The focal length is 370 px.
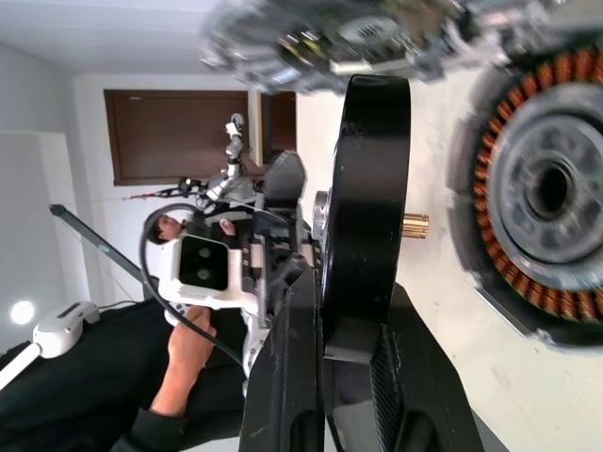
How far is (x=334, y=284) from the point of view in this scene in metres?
0.073

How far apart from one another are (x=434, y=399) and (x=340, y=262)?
28 mm

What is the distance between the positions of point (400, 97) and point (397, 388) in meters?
0.056

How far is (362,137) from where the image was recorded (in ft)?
0.237

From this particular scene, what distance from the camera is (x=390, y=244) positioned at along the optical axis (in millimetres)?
70

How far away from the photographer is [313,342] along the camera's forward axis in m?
0.068

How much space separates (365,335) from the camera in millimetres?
76

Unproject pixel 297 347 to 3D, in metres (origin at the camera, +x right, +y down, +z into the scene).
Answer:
(0.000, 0.022, 0.067)

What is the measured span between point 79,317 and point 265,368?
832 millimetres

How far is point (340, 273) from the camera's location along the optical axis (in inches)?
2.82

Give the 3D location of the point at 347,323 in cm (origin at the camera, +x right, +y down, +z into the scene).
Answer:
(0.9, 1.9, 7.5)

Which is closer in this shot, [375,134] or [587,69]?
[375,134]

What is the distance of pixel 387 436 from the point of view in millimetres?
66

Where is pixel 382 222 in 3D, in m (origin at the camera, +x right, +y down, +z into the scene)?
(0.015, -0.001, 0.069)

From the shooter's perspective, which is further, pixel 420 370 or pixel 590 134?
pixel 590 134

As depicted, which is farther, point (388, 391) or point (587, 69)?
point (587, 69)

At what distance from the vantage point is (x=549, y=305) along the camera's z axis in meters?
0.135

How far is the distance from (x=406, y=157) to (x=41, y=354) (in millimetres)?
857

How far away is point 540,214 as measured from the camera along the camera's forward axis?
12.9 cm

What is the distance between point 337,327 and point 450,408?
25 millimetres
